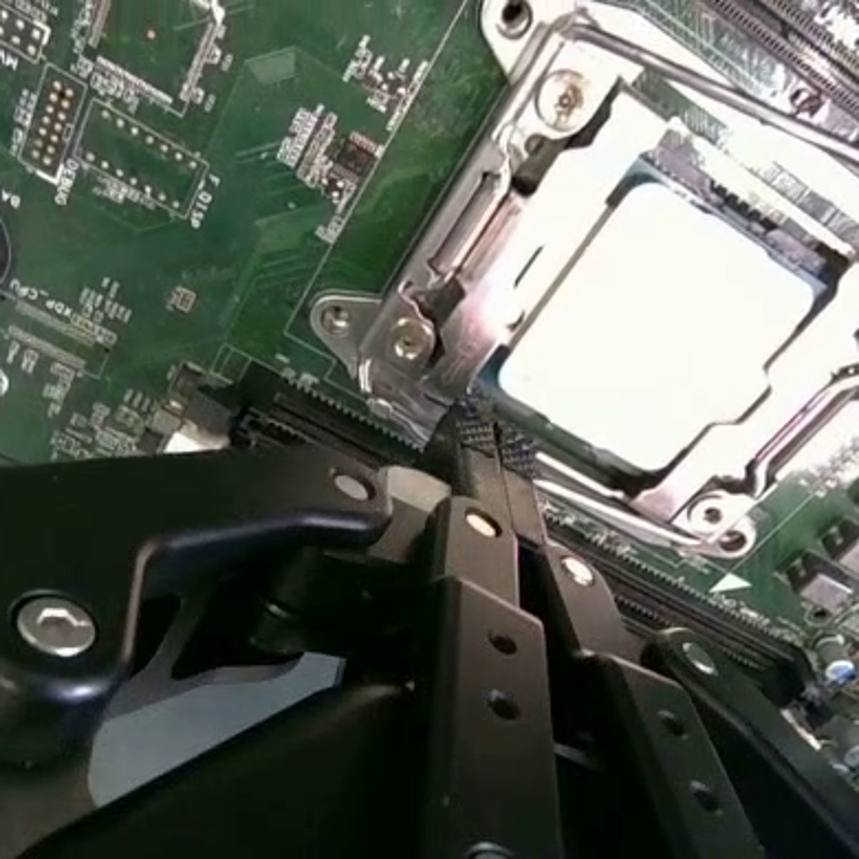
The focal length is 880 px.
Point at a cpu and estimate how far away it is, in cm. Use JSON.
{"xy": [675, 331], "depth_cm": 14.8}
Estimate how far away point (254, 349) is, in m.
0.162
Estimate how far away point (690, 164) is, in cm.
13.5
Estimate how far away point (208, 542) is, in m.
0.092
